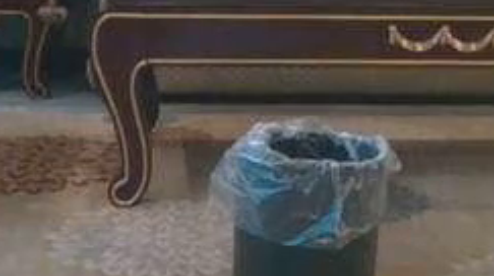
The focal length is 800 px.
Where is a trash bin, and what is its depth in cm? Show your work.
Pixel: (301, 183)
Endpoints: (233, 219), (376, 244)
Span in the image = sqrt((376 - 233)**2 + (244 - 219)**2) = 145 px
True span ~ 20.5 cm
Depth = focal length * true span / span in the image = 800 * 20.5 / 145 = 113.1 cm
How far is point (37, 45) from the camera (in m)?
2.859
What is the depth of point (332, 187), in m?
1.075
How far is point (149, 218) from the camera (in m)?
1.671
